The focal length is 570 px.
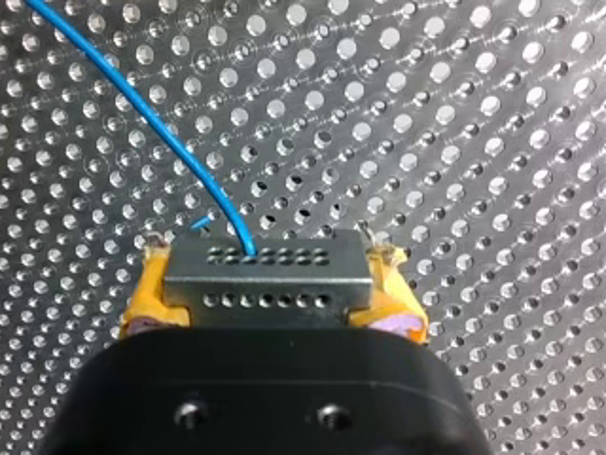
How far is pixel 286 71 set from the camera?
27.7 cm

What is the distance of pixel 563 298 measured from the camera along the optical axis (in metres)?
0.31

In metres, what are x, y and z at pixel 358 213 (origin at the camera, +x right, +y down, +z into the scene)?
(0.029, -0.007, 0.302)

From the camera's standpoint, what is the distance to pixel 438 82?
27.0cm

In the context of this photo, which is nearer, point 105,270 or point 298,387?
point 298,387

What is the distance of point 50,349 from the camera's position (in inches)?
14.60

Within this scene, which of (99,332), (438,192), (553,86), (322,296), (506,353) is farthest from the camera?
(99,332)

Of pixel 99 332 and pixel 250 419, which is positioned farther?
pixel 99 332

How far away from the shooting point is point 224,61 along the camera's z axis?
279 millimetres

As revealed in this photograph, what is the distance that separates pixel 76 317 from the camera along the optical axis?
1.171 ft

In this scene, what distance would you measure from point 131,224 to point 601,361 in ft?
0.89

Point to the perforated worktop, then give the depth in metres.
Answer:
(480, 143), 0.279 metres

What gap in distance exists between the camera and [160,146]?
0.30 m

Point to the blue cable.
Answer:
[150,122]

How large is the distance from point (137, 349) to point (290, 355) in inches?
0.95

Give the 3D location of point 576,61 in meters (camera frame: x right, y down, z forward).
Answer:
(0.119, -0.072, 0.259)

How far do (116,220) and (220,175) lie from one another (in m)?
0.07

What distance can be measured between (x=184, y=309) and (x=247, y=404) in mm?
50

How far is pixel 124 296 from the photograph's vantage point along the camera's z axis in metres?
0.35

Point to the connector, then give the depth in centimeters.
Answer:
(266, 277), 12.2 centimeters
